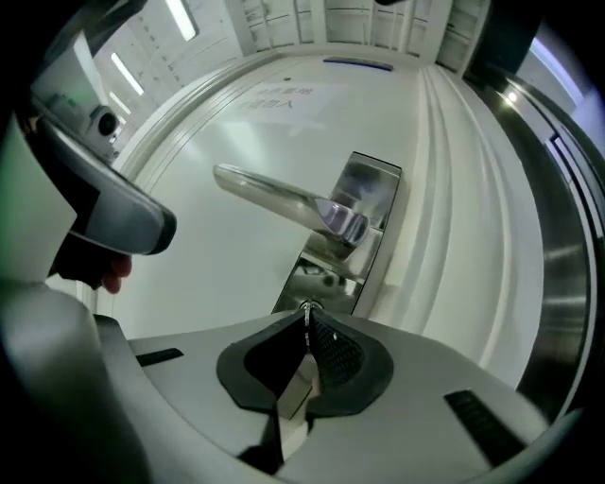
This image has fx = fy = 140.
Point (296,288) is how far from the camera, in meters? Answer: 0.131 m.
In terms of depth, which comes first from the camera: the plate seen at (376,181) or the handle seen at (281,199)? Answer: The handle.
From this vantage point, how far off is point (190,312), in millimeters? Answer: 148 mm.
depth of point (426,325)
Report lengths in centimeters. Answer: 8.0 cm.
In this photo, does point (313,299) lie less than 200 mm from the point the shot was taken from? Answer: Yes.
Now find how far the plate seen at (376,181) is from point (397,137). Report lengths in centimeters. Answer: 11.6 cm.
